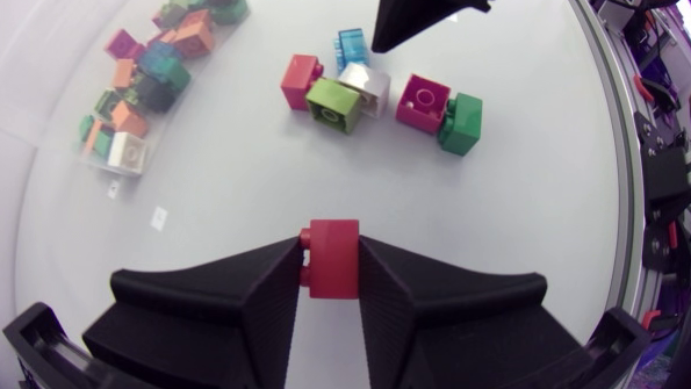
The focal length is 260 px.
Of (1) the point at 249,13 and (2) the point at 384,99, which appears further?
(1) the point at 249,13

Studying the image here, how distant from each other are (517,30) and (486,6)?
0.623ft

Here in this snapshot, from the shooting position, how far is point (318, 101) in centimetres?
16.1

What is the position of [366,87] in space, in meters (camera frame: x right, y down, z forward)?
(0.014, -0.069, 0.162)

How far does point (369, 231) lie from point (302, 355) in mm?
98

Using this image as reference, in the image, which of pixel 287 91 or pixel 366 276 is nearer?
pixel 366 276

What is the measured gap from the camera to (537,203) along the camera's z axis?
16.6cm

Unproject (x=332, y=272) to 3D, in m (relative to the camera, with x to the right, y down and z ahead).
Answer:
(-0.005, 0.032, 0.105)

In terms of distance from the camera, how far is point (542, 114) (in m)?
0.183

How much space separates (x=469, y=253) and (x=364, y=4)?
0.835ft

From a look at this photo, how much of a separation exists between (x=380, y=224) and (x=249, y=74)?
0.565ft

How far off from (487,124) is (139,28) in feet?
0.921

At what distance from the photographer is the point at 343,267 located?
0.106 meters

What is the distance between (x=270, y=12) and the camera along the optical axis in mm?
230

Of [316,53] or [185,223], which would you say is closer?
[185,223]

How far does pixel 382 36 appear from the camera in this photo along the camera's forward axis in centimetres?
13.8

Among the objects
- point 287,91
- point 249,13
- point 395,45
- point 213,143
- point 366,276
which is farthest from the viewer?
point 249,13

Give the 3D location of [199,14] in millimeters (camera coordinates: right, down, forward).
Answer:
(-131, -161, 170)

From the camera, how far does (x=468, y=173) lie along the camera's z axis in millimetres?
176

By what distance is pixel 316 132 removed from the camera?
0.191 metres

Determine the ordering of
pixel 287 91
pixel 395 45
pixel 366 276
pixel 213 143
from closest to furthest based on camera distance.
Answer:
pixel 366 276, pixel 395 45, pixel 287 91, pixel 213 143

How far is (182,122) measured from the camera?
20.3cm

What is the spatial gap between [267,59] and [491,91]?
204 millimetres
